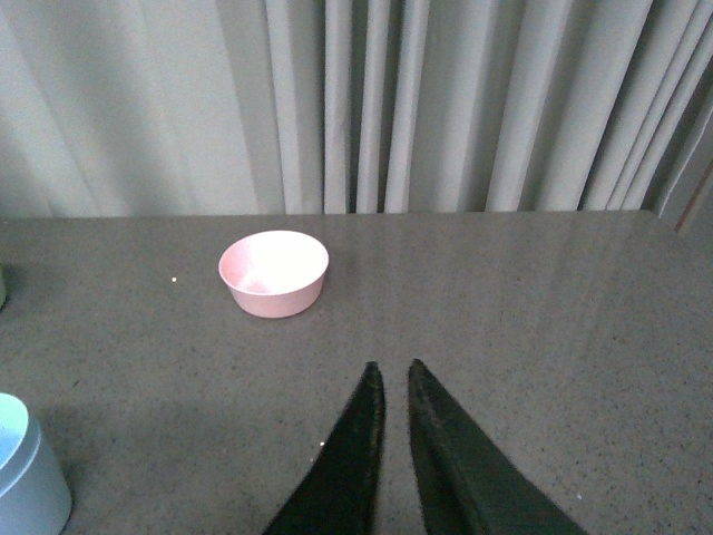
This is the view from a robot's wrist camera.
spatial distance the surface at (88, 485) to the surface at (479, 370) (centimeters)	34.1
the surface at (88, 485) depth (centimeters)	33.2
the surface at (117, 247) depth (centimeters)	60.3
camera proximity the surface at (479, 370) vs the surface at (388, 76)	surface at (479, 370)
